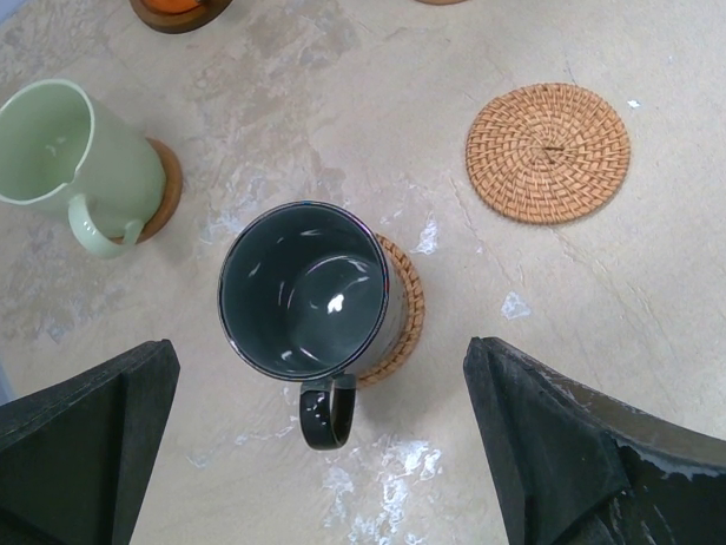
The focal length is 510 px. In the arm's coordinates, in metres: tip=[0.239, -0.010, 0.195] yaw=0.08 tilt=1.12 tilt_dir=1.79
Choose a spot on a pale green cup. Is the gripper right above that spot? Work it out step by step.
Pale green cup: at (86, 166)
Going straight down, the gripper lands at: (418, 382)
Gap right in the picture ≈ -0.185 m
Gap up in the picture ≈ 0.126 m
Picture right, in the arm's axes = (cos(yaw), sin(yaw)) = (cos(0.08), sin(0.08)) = (0.997, 0.080)
Picture up, in the arm's axes = (-sin(yaw), cos(yaw)) = (-0.080, 0.997)
Move = gap right × picture right + gap up × picture up = -0.185 × (0.997, 0.080) + 0.126 × (-0.080, 0.997) = (-0.195, 0.111) m
Goal = tip + move = (0.239, -0.010) + (-0.195, 0.111) = (0.044, 0.101) m
Distance to move = √((-0.195)² + 0.111²) = 0.224 m
Lined up (within 0.02 m)? 0.224 ≥ 0.02, so no
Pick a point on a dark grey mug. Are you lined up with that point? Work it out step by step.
Dark grey mug: at (311, 288)
Going straight down, the gripper lands at: (418, 382)
Gap right in the picture ≈ -0.065 m
Gap up in the picture ≈ 0.060 m
Picture right, in the arm's axes = (cos(yaw), sin(yaw)) = (cos(0.08), sin(0.08)) = (0.997, 0.080)
Picture up, in the arm's axes = (-sin(yaw), cos(yaw)) = (-0.080, 0.997)
Move = gap right × picture right + gap up × picture up = -0.065 × (0.997, 0.080) + 0.060 × (-0.080, 0.997) = (-0.070, 0.055) m
Goal = tip + move = (0.239, -0.010) + (-0.070, 0.055) = (0.169, 0.045) m
Distance to move = √((-0.070)² + 0.055²) = 0.089 m
Lined up (within 0.02 m)? 0.089 ≥ 0.02, so no
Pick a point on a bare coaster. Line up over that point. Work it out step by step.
Bare coaster: at (548, 140)
Going straight down, the gripper lands at: (418, 382)
Gap right in the picture ≈ 0.090 m
Gap up in the picture ≈ 0.150 m
Picture right, in the arm's axes = (cos(yaw), sin(yaw)) = (cos(0.08), sin(0.08)) = (0.997, 0.080)
Picture up, in the arm's axes = (-sin(yaw), cos(yaw)) = (-0.080, 0.997)
Move = gap right × picture right + gap up × picture up = 0.090 × (0.997, 0.080) + 0.150 × (-0.080, 0.997) = (0.078, 0.157) m
Goal = tip + move = (0.239, -0.010) + (0.078, 0.157) = (0.317, 0.147) m
Distance to move = √(0.078² + 0.157²) = 0.175 m
Lined up already (within 0.02 m)? 0.175 ≥ 0.02, so no
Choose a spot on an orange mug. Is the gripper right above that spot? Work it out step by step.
Orange mug: at (166, 1)
Going straight down, the gripper lands at: (418, 382)
Gap right in the picture ≈ -0.187 m
Gap up in the picture ≈ 0.300 m
Picture right, in the arm's axes = (cos(yaw), sin(yaw)) = (cos(0.08), sin(0.08)) = (0.997, 0.080)
Picture up, in the arm's axes = (-sin(yaw), cos(yaw)) = (-0.080, 0.997)
Move = gap right × picture right + gap up × picture up = -0.187 × (0.997, 0.080) + 0.300 × (-0.080, 0.997) = (-0.210, 0.284) m
Goal = tip + move = (0.239, -0.010) + (-0.210, 0.284) = (0.029, 0.274) m
Distance to move = √((-0.210)² + 0.284²) = 0.353 m
Lined up (within 0.02 m)? 0.353 ≥ 0.02, so no
